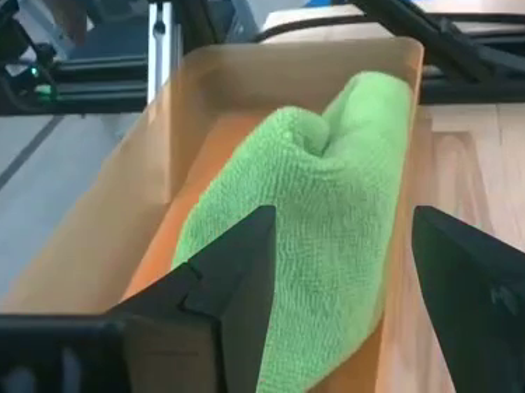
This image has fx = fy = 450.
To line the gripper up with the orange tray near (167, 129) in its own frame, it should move 11.1 cm to the left and 5.4 cm down.
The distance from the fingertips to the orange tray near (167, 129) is 25.7 cm.
